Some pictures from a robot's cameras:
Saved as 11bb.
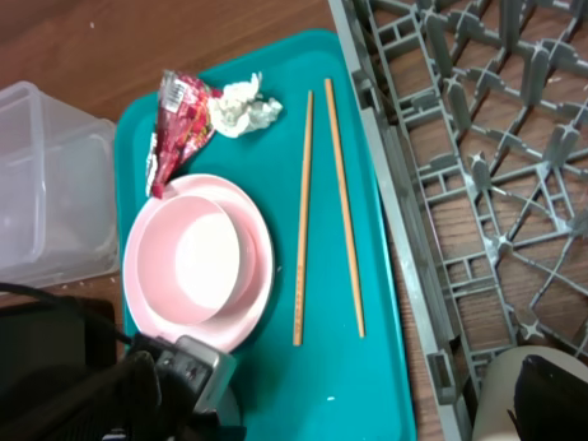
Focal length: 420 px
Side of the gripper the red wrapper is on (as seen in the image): left
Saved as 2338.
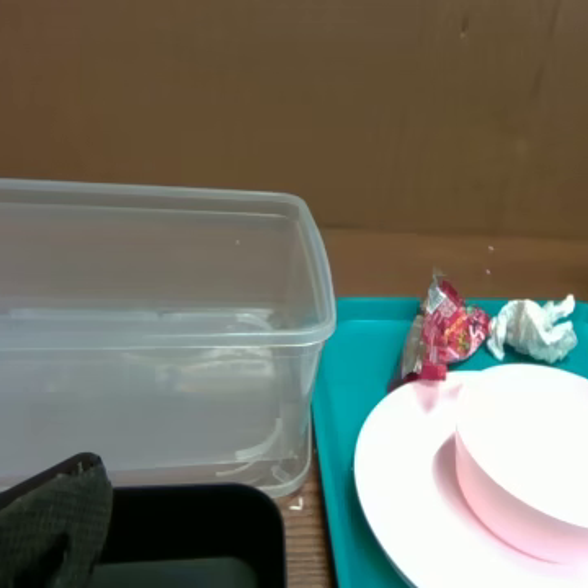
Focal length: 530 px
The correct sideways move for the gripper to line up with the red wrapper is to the right.
